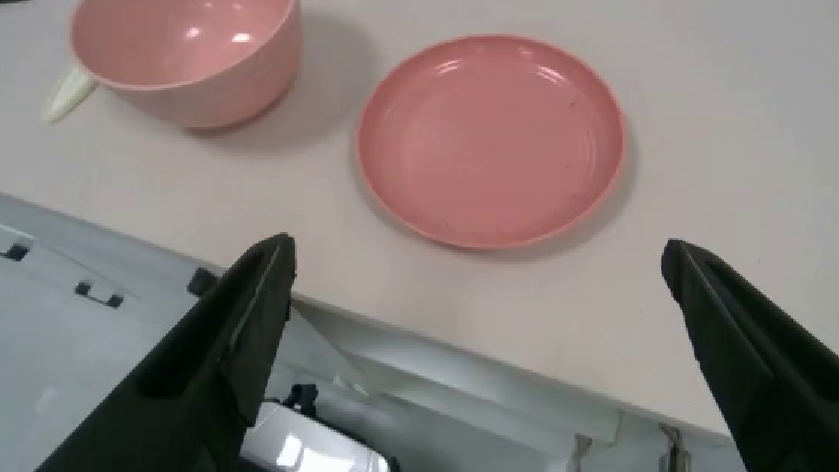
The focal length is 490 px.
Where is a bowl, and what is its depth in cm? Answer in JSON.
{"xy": [194, 54], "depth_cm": 37.8}
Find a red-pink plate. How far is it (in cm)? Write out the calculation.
Pixel: (493, 128)
Opposite edges: (358, 142), (624, 142)
Size in pixels = 624 - 358 = 266 px
Physical size ~ 18.1 cm
Distance = focal length * physical size / size in pixels = 490 * 18.1 / 266 = 33.3 cm
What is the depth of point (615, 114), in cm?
33.8
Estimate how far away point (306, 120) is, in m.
0.38
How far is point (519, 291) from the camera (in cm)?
30.5
